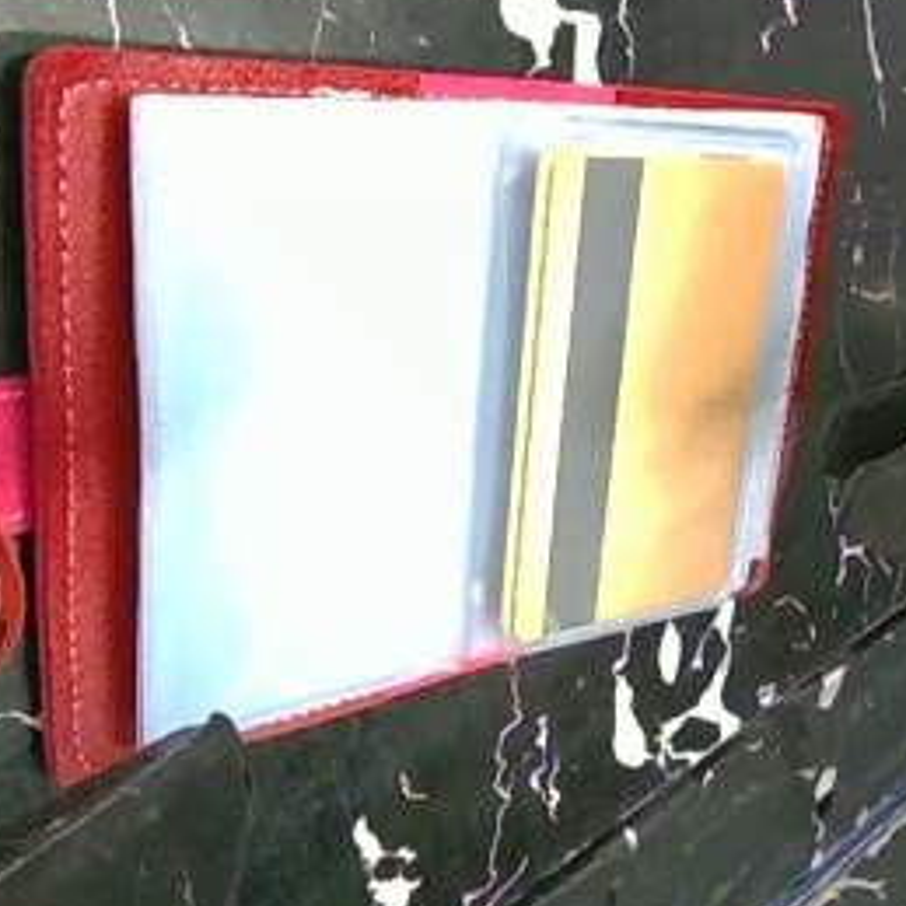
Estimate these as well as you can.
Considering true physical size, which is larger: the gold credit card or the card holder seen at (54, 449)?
the card holder
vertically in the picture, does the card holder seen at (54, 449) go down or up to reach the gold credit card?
up
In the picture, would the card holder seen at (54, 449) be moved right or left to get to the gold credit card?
right
